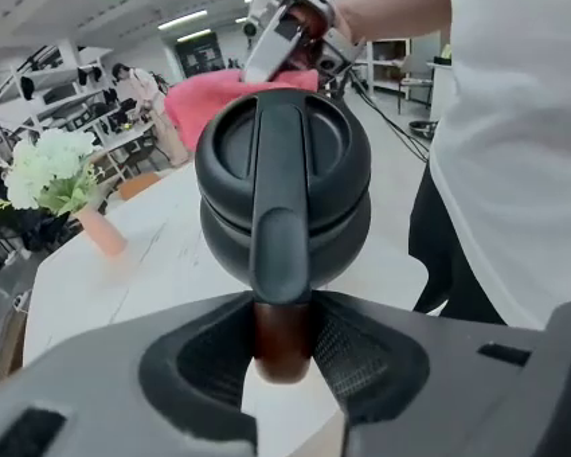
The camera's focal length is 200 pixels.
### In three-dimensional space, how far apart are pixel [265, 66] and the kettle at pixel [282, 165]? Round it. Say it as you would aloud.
five inches

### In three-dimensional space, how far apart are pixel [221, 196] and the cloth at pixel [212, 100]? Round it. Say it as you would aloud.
four inches

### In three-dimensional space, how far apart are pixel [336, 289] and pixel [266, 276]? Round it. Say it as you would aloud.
eight inches

